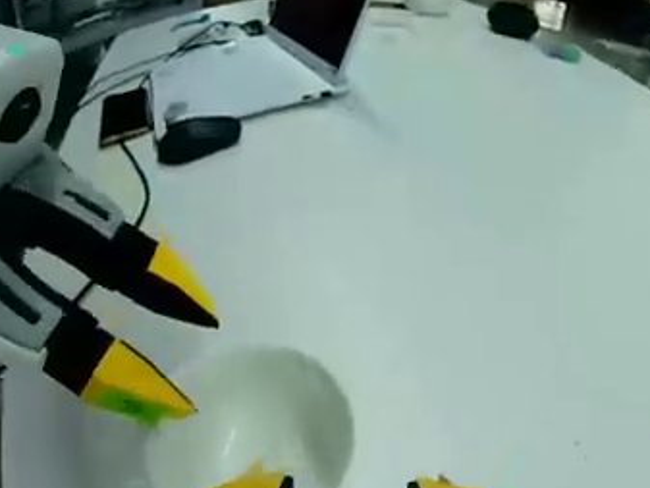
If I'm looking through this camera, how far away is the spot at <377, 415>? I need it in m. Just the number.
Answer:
0.224
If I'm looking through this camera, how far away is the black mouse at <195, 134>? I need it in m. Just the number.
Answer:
0.428
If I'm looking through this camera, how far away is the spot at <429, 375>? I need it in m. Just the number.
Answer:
0.241
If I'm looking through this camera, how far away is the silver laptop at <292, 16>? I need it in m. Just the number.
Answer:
0.634
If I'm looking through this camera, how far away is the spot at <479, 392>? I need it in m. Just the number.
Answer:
0.230
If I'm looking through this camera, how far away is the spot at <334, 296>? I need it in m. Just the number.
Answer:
0.291
